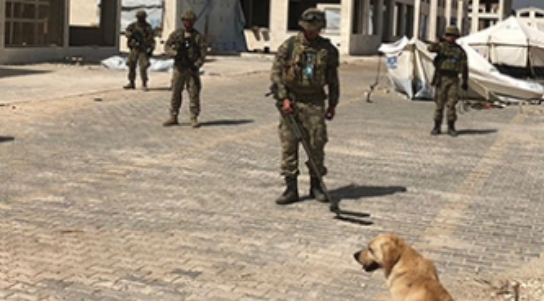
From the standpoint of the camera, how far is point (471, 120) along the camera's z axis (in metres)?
17.1

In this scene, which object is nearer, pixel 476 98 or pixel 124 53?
pixel 476 98

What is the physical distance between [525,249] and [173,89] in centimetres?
747

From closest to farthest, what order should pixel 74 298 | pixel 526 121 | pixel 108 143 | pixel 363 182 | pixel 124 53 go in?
1. pixel 74 298
2. pixel 363 182
3. pixel 108 143
4. pixel 526 121
5. pixel 124 53

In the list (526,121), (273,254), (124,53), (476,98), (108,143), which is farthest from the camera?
(124,53)

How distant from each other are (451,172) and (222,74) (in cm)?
1772

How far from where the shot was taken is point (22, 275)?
5.67 m

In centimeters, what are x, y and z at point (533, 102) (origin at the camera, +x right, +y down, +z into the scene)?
(588, -108, 2136)

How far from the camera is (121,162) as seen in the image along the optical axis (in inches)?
403

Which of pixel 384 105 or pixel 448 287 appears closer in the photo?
pixel 448 287

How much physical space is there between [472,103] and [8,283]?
15952mm

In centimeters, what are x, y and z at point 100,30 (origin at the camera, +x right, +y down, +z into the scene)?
(-613, -429, 3348)

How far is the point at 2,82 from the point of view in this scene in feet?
66.7

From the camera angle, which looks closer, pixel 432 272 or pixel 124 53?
pixel 432 272

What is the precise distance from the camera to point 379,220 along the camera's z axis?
7817mm

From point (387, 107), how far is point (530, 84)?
4.51m

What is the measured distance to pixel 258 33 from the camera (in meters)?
48.7

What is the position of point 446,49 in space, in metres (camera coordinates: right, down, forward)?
(2.52, -1.45, 13.68)

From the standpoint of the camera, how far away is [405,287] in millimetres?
4251

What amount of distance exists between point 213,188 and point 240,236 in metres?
1.93

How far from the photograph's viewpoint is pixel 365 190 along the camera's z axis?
915cm

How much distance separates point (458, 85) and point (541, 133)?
253 cm

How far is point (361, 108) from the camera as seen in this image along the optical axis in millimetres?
18575
